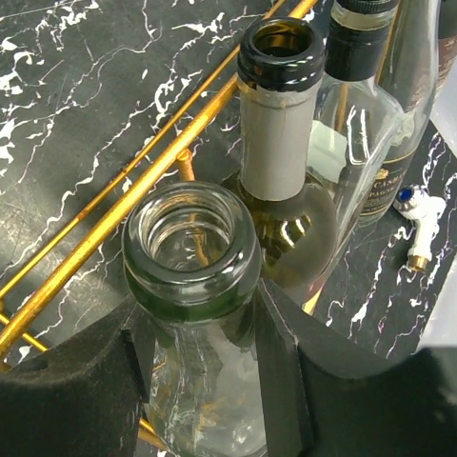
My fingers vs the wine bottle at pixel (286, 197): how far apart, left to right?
For the wine bottle at pixel (286, 197): 0.03 m right.
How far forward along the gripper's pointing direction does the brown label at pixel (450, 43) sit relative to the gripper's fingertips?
About 0.24 m, forward only.
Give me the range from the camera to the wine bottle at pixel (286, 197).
0.18 m or so.
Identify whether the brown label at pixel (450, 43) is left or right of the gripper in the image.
It's right for the brown label at pixel (450, 43).
